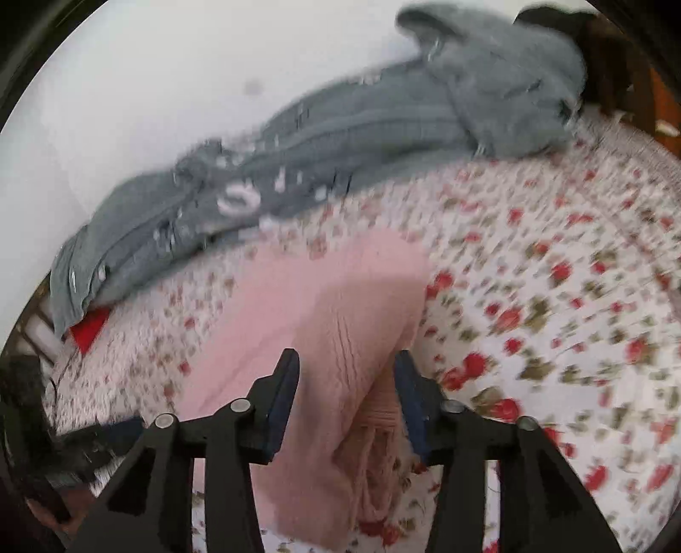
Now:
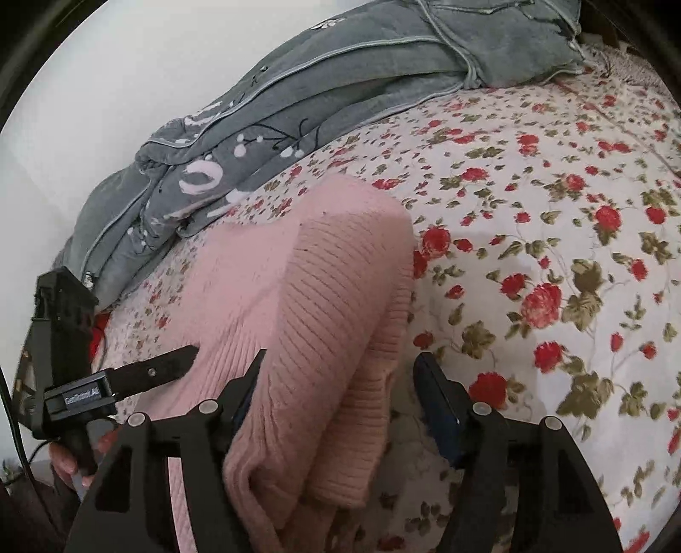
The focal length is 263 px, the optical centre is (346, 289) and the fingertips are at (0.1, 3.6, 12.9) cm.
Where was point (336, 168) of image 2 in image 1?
[366, 218]
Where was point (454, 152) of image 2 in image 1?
[460, 219]
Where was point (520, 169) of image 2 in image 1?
[505, 236]
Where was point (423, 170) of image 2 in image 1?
[437, 231]
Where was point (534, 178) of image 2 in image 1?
[514, 243]
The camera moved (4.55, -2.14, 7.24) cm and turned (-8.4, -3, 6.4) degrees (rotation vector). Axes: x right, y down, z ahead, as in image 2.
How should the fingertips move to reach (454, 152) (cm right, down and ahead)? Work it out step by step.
Same point in image 1: (460, 219)
Lens distortion: too large to triangulate
Depth: about 19.4 cm
Right of the camera: about 9.5 cm
Down from the camera: about -12.0 cm
Offset = (right, down, depth) - fingertips = (9.5, -12.0, 19.4) - (0.1, 3.6, 12.9) = (9.4, -15.6, 6.5) cm
Would the fingertips close on that exact spot? no
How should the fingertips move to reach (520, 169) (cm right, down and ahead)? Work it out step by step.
Same point in image 1: (505, 236)
Lens distortion: too large to triangulate
Depth: about 14.6 cm
Right of the camera: about 12.8 cm
Down from the camera: about -8.8 cm
Offset = (right, down, depth) - fingertips = (12.8, -8.8, 14.6) - (0.1, 3.6, 12.9) = (12.7, -12.4, 1.7) cm
Would the fingertips close on that exact spot? no
